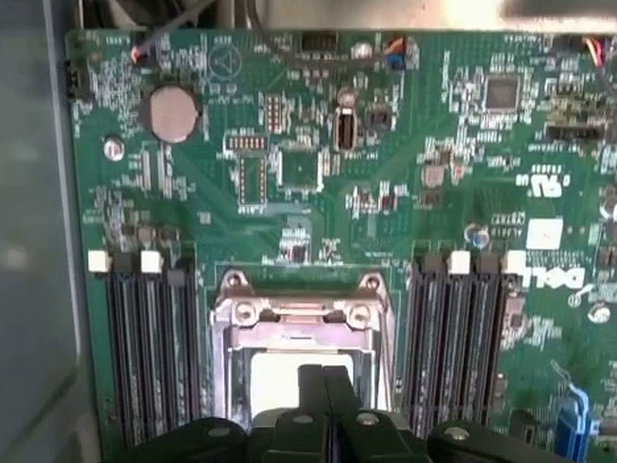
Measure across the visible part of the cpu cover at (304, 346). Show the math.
Physical size ≈ 7.4 cm
Opposite edges: (214, 346), (393, 346)
Apparent size = 393 − 214 = 179 px
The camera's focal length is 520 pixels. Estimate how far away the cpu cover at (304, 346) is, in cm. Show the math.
Depth = focal length × physical size / apparent size = 520 × 7.4 / 179 = 21.5 cm
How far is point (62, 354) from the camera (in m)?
0.202
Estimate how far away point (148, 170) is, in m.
0.203
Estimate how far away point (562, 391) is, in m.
0.218
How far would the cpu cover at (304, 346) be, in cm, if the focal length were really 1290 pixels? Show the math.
Depth = focal length × physical size / apparent size = 1290 × 7.4 / 179 = 53.3 cm
